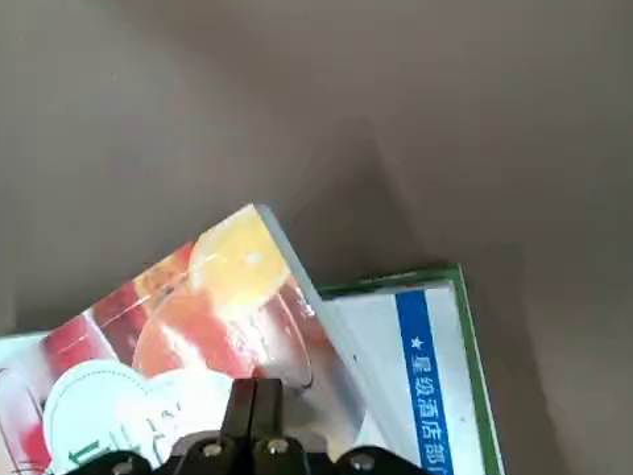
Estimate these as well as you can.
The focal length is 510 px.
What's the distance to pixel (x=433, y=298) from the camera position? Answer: 15.6 centimetres
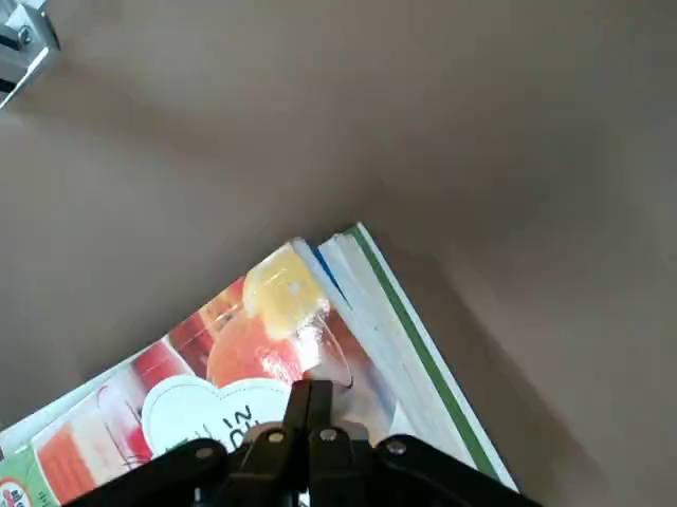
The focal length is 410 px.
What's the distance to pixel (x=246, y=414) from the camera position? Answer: 16.3 centimetres
